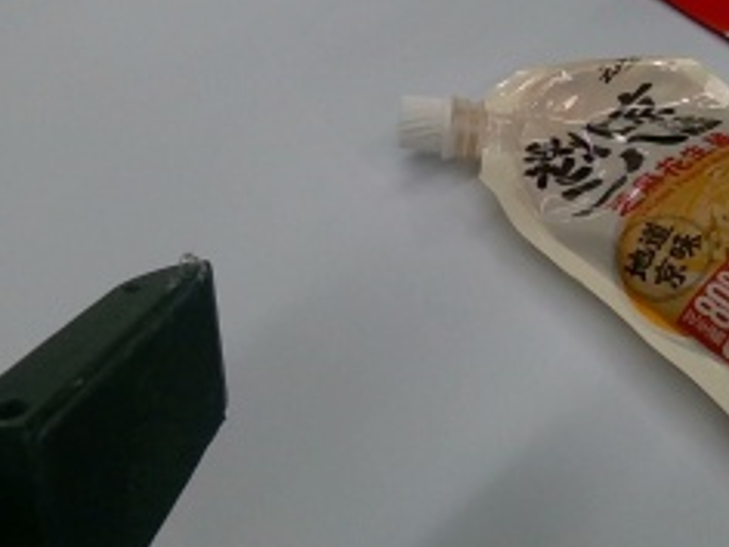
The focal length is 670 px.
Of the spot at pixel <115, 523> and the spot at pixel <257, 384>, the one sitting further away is the spot at pixel <257, 384>.
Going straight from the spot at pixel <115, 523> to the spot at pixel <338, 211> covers 151 millimeters.
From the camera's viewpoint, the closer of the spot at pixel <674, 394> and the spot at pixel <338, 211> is the spot at pixel <674, 394>.
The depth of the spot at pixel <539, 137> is 204 millimeters.
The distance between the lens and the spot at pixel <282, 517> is 160 millimeters.
